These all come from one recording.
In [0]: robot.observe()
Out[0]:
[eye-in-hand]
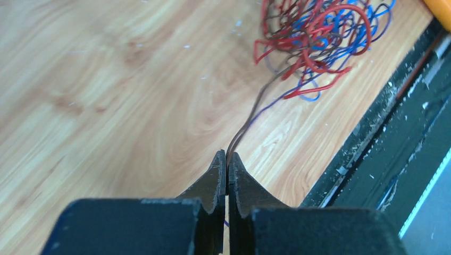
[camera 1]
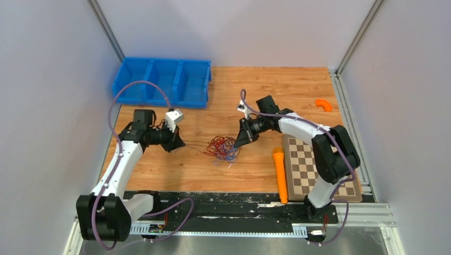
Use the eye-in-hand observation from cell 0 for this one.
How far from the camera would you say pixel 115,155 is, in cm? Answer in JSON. {"answer_cm": 24.3}
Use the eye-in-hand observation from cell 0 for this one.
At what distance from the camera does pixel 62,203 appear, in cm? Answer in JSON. {"answer_cm": 23.1}
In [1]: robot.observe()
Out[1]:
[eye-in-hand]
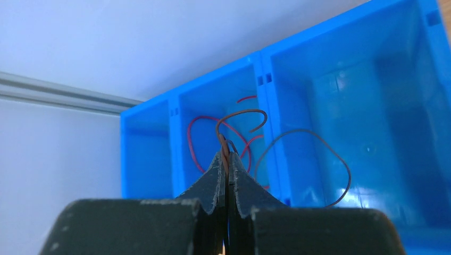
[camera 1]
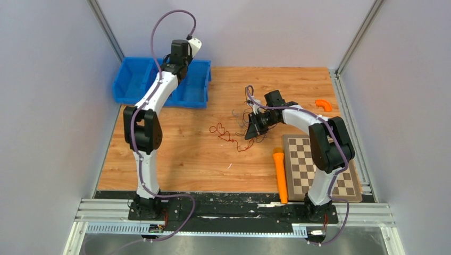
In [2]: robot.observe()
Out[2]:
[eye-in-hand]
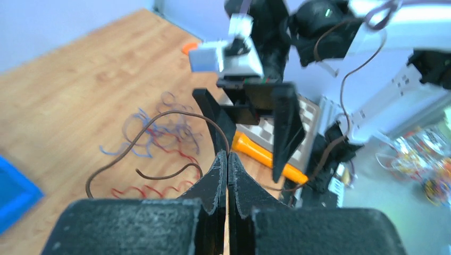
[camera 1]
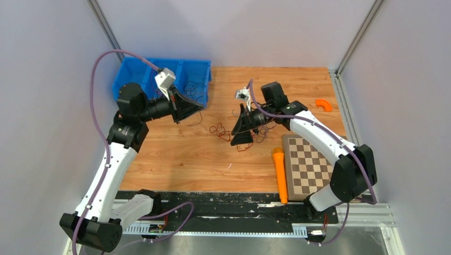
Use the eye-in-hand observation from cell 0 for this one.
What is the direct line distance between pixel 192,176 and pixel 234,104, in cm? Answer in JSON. {"answer_cm": 9.8}
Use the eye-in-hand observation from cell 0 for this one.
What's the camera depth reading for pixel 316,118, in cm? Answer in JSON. {"answer_cm": 30.5}
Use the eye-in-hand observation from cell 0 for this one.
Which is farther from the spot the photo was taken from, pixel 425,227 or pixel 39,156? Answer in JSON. {"answer": "pixel 425,227"}
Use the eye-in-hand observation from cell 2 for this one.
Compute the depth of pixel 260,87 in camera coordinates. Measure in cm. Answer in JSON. {"answer_cm": 25.7}
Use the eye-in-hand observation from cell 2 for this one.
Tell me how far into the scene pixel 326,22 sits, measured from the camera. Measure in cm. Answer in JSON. {"answer_cm": 27.6}
